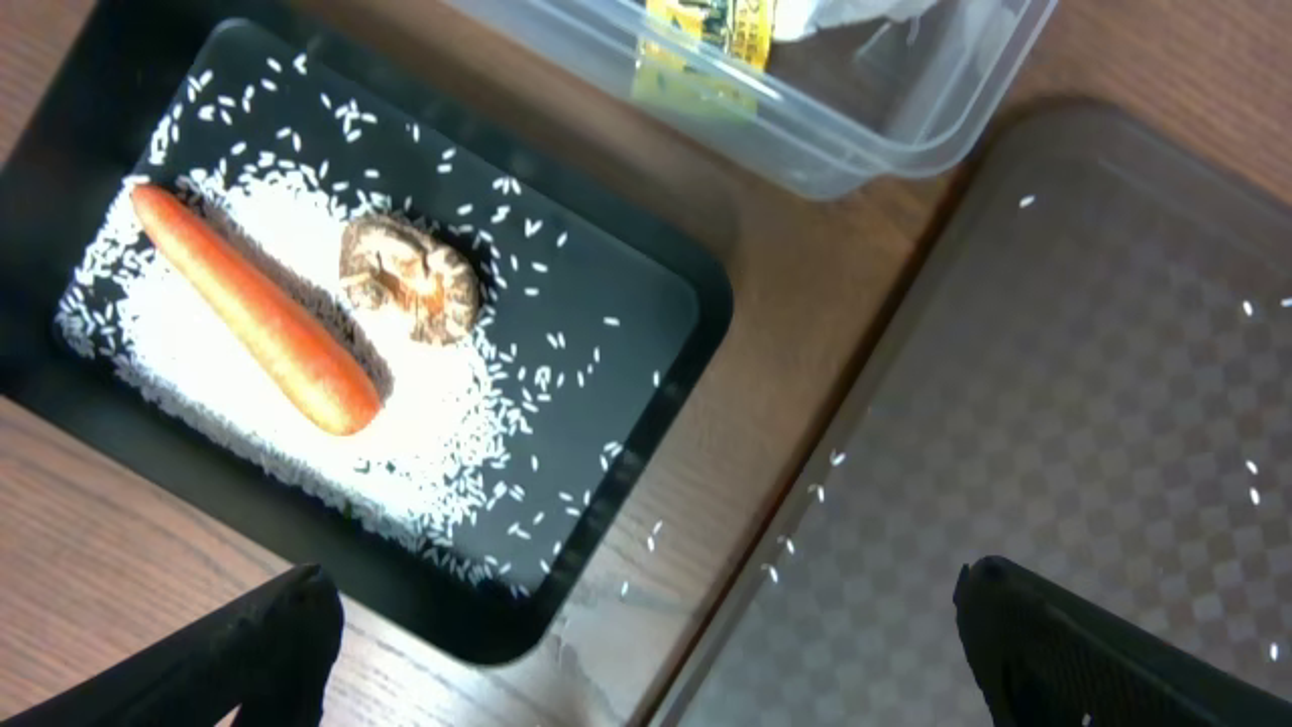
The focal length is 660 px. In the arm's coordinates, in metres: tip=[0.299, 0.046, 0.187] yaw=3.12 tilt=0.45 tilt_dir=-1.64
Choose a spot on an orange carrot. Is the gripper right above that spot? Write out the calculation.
Orange carrot: at (255, 314)
Spot straight below the gripper: (637, 438)
Offset right in the picture ≈ -0.154 m
Offset up in the picture ≈ 0.052 m
Picture right, in the arm's axes = (cos(yaw), sin(yaw)) = (cos(3.12), sin(3.12)) = (-1.000, 0.022)
Picture up, in the arm's axes = (-sin(yaw), cos(yaw)) = (-0.022, -1.000)
Move = offset right * picture right + offset up * picture up = -0.154 * (-1.000, 0.022) + 0.052 * (-0.022, -1.000) = (0.153, -0.055) m
Target = tip + move = (0.299, 0.046) + (0.153, -0.055) = (0.452, -0.009) m
Distance to move = sqrt(0.153^2 + (-0.055)^2) = 0.163 m
Lined up (within 0.02 m)? 0.163 >= 0.02, so no
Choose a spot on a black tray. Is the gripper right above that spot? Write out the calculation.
Black tray: at (667, 283)
Spot straight below the gripper: (637, 438)
Offset right in the picture ≈ 0.013 m
Offset up in the picture ≈ 0.069 m
Picture right, in the arm's axes = (cos(yaw), sin(yaw)) = (cos(3.12), sin(3.12)) = (-1.000, 0.022)
Picture up, in the arm's axes = (-sin(yaw), cos(yaw)) = (-0.022, -1.000)
Move = offset right * picture right + offset up * picture up = 0.013 * (-1.000, 0.022) + 0.069 * (-0.022, -1.000) = (-0.015, -0.069) m
Target = tip + move = (0.299, 0.046) + (-0.015, -0.069) = (0.284, -0.023) m
Distance to move = sqrt((-0.015)^2 + (-0.069)^2) = 0.071 m
Lined up (within 0.02 m)? 0.071 >= 0.02, so no
